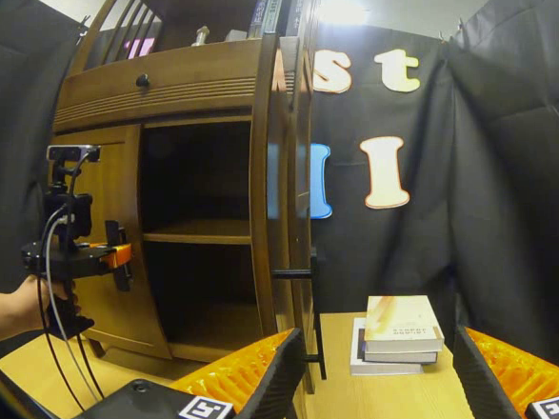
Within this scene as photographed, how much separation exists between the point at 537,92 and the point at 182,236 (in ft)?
3.000

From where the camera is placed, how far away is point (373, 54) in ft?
4.011

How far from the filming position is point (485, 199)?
83.2 centimetres

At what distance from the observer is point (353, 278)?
3.880 feet

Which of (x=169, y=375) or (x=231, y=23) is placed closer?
(x=169, y=375)

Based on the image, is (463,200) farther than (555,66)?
Yes

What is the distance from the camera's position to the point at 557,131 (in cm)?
47.2

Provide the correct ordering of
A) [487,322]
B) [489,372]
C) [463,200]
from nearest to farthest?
[489,372] → [487,322] → [463,200]

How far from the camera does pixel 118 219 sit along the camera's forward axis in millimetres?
535

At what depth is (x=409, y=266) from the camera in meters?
1.141

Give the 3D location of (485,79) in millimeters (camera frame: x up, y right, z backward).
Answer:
(526, 670, -792)

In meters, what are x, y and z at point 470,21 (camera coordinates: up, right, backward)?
(0.916, 0.712, -0.865)

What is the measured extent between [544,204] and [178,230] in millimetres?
837

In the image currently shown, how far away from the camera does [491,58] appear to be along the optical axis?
74.0 centimetres

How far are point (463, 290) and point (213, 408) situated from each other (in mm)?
1122

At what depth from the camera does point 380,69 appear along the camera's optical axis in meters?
1.205

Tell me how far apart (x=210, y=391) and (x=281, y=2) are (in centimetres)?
82.2

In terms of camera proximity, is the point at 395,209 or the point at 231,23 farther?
the point at 395,209

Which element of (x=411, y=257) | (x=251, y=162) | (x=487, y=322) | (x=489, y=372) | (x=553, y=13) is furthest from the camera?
(x=411, y=257)

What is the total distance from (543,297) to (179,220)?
933mm

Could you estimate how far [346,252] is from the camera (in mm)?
1184

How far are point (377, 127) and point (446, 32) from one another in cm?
78.9

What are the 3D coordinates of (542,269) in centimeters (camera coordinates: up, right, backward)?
(-18.3, 64.0, -54.5)
